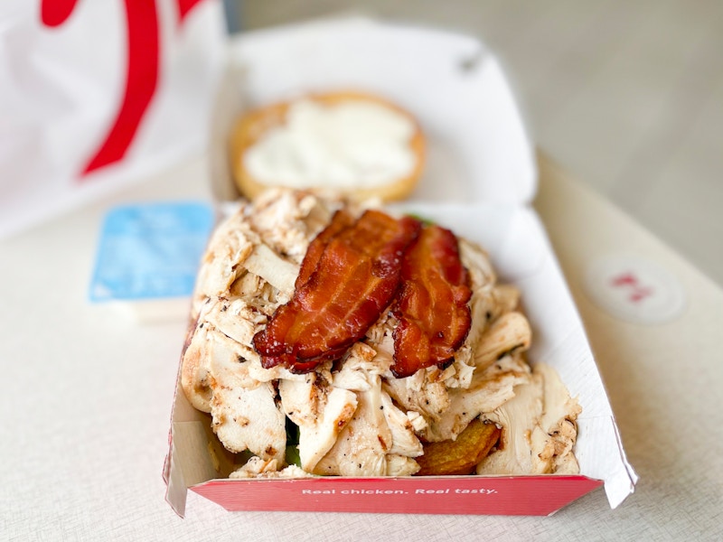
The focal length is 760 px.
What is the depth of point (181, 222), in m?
0.287
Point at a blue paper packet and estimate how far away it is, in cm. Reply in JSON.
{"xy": [150, 251], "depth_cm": 27.3}
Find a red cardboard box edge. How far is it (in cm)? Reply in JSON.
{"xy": [405, 493], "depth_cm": 20.5}
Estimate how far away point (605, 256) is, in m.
0.295
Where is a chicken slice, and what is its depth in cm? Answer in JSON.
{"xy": [243, 403], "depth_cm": 20.7}
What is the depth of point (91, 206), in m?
0.317
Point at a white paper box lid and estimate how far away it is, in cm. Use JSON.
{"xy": [417, 86], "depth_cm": 35.8}
